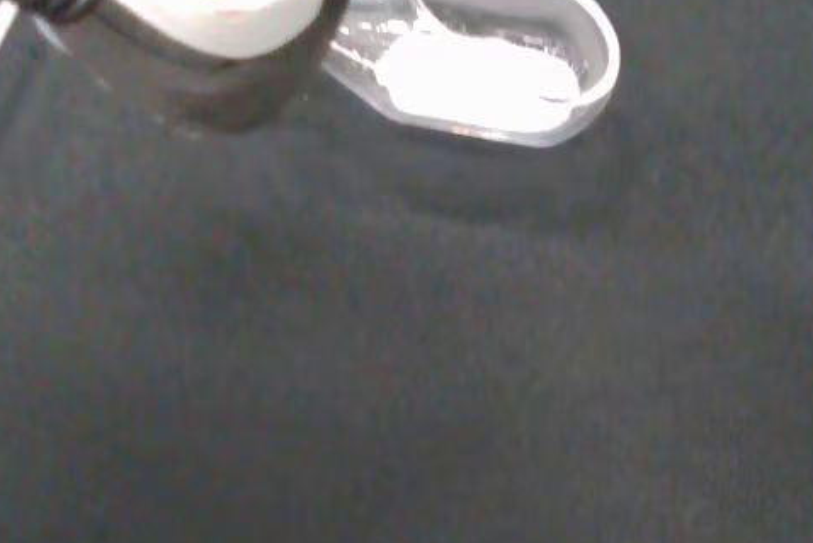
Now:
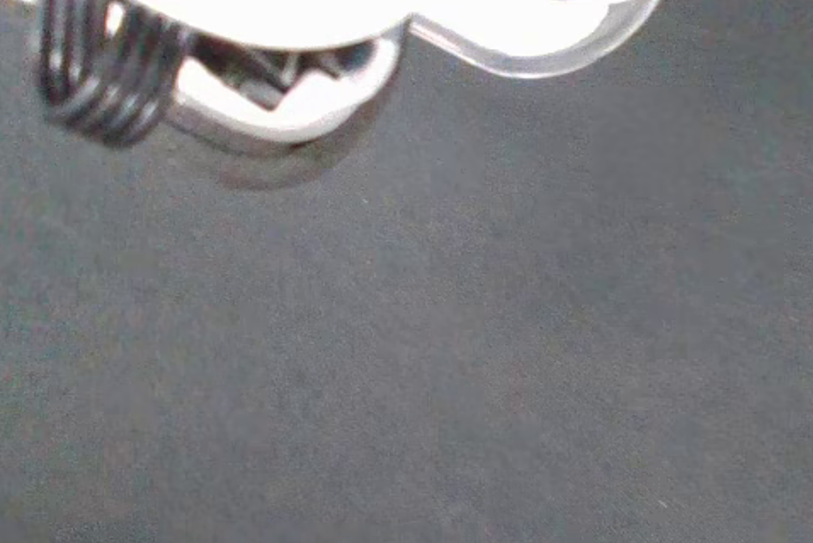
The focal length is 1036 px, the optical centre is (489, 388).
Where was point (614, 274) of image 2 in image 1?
out of view
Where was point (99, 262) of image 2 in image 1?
[302, 236]
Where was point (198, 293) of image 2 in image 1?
[403, 262]
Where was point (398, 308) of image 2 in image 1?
[622, 264]
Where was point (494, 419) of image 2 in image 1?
[738, 387]
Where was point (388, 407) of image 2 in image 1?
[614, 378]
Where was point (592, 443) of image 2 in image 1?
out of view
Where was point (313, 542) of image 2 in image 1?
[536, 533]
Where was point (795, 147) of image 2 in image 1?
out of view
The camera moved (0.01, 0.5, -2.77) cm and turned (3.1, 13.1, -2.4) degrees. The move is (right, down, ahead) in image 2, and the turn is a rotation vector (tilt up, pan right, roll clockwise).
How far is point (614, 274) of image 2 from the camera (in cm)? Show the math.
In image 1: out of view, so can't triangulate
Depth by eye ≈ 26.8 cm
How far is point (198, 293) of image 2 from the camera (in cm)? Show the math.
In image 1: (403, 262)
Lens distortion: small
Corrected for the turn = (403, 262) rotated by (-3.1, -13.1, 2.4) degrees = (161, 306)
Disparity in x = 161 − 198 = -37 px
Pixels from centre = 161 − 489 = -328 px
Depth = (focal length × move right − pixels from centre × move ahead) / disparity = (1036 × 0.01 − (-328) × (-2.77)) / (-37) = (10.36 − 908.56) / (-37) = -898.2 / (-37) = 24.3 cm
